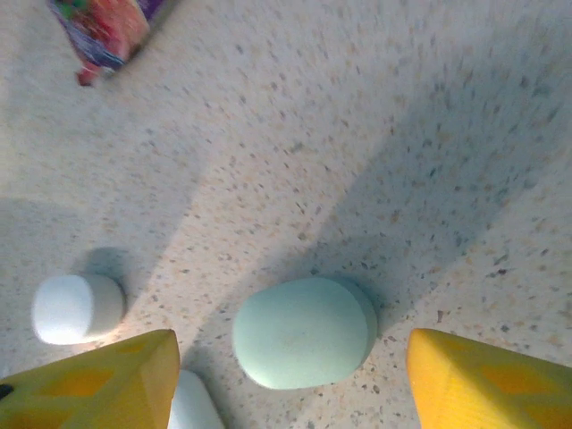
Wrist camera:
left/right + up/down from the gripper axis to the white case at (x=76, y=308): left by 12.1 cm / down by 6.0 cm
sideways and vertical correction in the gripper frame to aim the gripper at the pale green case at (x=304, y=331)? right by 0.5 cm / down by 2.4 cm
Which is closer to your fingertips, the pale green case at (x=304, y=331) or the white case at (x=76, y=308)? the pale green case
